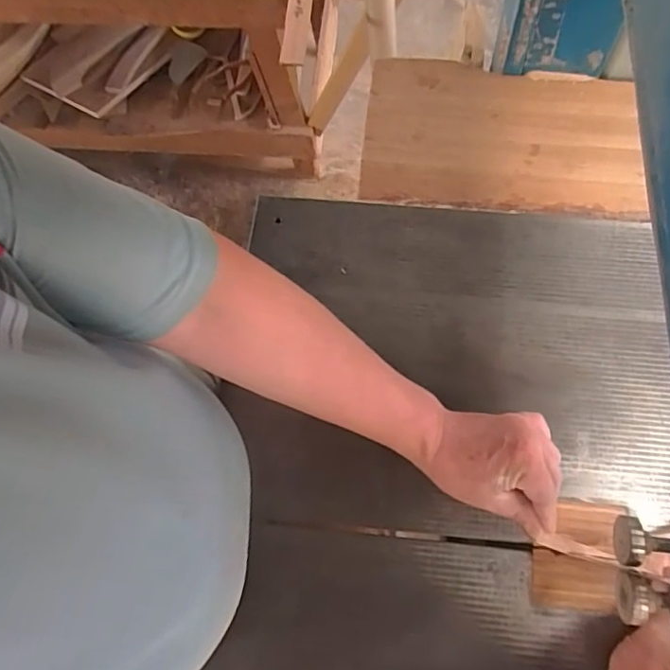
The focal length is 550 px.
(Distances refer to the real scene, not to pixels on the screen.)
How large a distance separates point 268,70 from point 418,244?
789 mm

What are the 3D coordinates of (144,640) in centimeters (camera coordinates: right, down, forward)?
(-9.2, 15.0, 29.2)

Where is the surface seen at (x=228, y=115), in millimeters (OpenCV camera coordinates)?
(-256, -536, 1334)

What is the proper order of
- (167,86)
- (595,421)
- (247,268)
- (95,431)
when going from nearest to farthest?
1. (95,431)
2. (247,268)
3. (595,421)
4. (167,86)

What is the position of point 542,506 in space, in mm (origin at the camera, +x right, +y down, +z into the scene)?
(172, 141, 444)

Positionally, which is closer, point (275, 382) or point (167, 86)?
point (275, 382)

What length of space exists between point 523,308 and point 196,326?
330 mm

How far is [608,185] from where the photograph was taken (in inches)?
22.20

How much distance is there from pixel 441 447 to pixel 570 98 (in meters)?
0.440

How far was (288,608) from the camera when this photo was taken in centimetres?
49.1

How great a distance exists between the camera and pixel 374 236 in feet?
1.893

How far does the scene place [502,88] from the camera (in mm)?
611

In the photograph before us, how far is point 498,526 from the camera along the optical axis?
0.488 meters

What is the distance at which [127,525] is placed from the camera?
0.275m

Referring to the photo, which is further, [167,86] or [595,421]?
[167,86]

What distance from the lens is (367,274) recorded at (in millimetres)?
567

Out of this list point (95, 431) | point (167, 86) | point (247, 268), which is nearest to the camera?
point (95, 431)

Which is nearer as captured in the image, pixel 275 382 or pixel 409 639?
pixel 275 382

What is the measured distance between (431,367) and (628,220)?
27.0cm

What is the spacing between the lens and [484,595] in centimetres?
47.4

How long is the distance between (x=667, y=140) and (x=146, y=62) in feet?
4.678

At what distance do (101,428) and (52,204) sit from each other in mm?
114

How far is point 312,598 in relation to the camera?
0.493m
